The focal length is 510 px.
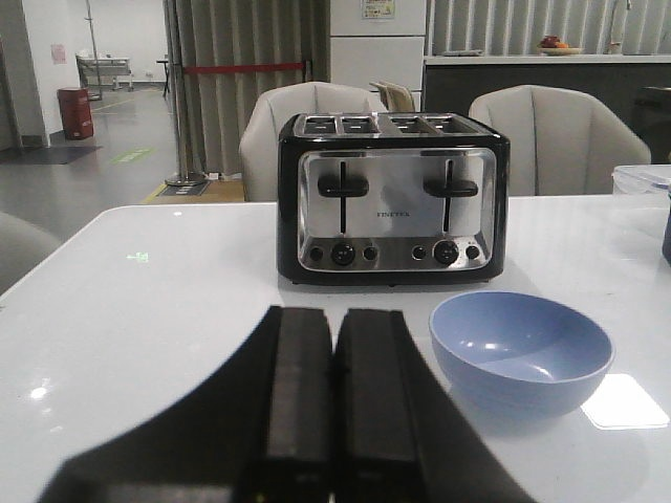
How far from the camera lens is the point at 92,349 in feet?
1.581

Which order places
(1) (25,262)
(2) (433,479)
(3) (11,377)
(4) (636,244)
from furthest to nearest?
(4) (636,244), (1) (25,262), (3) (11,377), (2) (433,479)

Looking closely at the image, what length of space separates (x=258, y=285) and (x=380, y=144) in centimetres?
21.9

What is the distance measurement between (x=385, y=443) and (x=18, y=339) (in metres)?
0.536

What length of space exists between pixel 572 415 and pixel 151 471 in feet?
1.326

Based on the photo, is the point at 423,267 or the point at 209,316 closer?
the point at 209,316

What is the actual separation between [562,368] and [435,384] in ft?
1.274

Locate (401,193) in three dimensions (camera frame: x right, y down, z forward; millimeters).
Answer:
(71, -38, 562)

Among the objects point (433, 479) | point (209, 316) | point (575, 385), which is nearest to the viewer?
point (433, 479)

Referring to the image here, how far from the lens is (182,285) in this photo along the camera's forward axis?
1.996ft

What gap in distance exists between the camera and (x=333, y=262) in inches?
22.62

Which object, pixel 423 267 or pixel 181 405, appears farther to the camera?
pixel 423 267

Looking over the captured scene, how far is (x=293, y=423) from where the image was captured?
0.079 metres

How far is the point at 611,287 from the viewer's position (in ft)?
1.969

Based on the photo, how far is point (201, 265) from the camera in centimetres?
66.5

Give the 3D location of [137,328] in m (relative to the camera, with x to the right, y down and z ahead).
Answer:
(-0.199, 0.101, 0.518)

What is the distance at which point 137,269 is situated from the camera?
0.655 metres

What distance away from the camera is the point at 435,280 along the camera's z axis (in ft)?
1.929

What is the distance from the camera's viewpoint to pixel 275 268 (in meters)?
0.654

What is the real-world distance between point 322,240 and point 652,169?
1.966 feet

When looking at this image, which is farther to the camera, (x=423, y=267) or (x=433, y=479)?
(x=423, y=267)

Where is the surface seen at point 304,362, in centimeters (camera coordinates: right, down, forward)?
(-0.6, 2.4, 9.4)

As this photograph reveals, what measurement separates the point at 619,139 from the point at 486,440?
1.258 m
